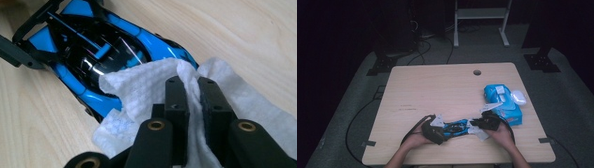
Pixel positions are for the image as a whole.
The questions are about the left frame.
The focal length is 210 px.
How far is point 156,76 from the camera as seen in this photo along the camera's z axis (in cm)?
10.0

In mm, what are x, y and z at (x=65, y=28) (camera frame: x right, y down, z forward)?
(-61, -41, 157)

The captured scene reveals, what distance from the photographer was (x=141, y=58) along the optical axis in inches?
5.21

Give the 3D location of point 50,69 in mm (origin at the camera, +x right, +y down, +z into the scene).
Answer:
(-69, -11, 151)

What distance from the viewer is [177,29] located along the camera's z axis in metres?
0.162

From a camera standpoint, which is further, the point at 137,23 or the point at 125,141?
the point at 137,23

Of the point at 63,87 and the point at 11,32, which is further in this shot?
the point at 11,32

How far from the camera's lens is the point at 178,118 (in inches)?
2.84

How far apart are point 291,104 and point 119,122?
0.317 ft

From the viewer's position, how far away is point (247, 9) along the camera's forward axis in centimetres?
14.9

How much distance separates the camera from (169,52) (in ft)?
0.377

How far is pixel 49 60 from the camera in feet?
0.489

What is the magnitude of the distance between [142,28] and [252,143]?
10.7cm

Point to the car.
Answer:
(97,49)

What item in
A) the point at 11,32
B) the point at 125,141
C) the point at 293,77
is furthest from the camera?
the point at 11,32

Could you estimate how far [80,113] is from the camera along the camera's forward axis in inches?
6.09

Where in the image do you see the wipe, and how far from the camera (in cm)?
(144, 87), 9.7 cm

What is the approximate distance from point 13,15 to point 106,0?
0.117m

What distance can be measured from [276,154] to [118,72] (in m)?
0.089
